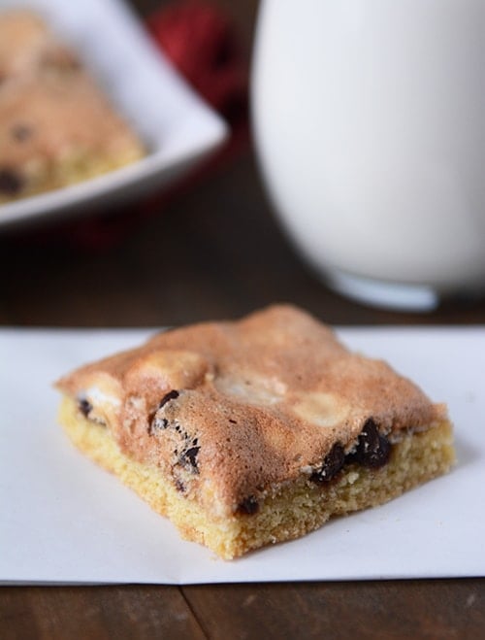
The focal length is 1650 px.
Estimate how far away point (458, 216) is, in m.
0.389
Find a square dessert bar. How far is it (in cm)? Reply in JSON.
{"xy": [254, 427], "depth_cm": 31.0}
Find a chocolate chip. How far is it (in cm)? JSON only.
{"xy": [371, 447], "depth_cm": 31.5}
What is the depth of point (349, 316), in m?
0.413
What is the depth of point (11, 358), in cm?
36.6
